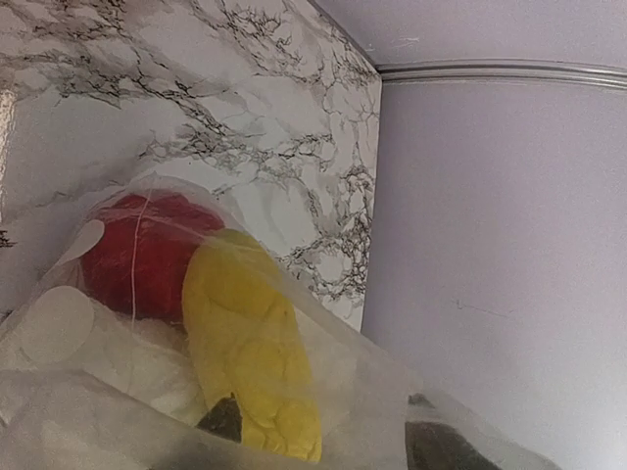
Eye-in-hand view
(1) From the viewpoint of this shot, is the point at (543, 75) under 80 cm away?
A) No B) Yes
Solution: B) Yes
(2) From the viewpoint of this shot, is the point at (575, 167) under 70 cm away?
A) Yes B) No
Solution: A) Yes
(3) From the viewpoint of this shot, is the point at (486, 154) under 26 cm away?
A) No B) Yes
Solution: A) No
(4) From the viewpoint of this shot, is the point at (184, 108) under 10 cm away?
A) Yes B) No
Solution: B) No
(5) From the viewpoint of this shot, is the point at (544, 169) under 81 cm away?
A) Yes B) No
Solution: A) Yes
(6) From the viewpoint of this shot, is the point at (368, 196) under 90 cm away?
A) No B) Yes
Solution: B) Yes
